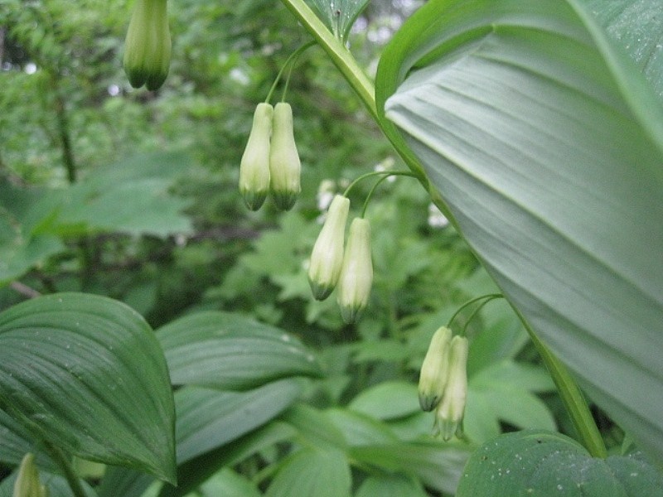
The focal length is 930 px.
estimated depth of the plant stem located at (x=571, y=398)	15.9 cm
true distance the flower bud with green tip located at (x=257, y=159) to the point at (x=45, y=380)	5.5 cm
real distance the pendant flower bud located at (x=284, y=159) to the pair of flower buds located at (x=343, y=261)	2.1 cm
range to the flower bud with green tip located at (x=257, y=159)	16.8 cm
